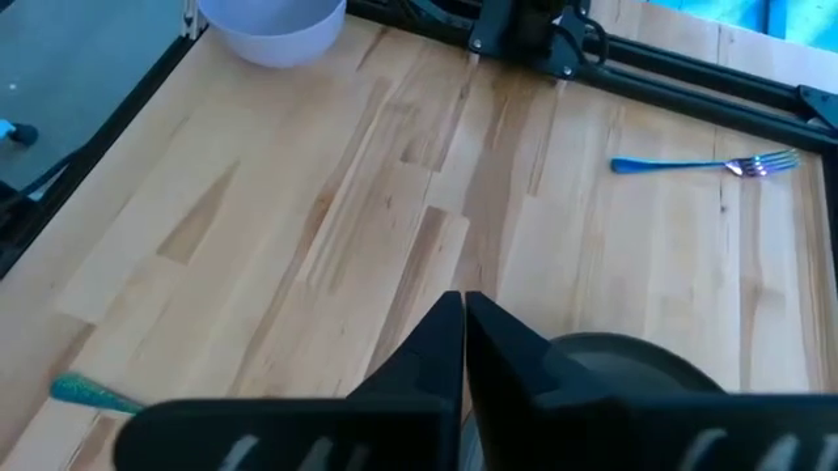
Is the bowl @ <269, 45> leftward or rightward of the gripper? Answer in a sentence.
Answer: To bring the tool in line with the bowl @ <269, 45>, nudge it left.
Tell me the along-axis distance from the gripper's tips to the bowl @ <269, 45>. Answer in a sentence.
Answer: The forward offset of the bowl @ <269, 45> from the gripper's fingertips along the tool axis is 343 millimeters.
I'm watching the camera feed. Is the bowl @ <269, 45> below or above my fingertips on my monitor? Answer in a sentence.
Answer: In the shot, the bowl @ <269, 45> is above the fingertips.
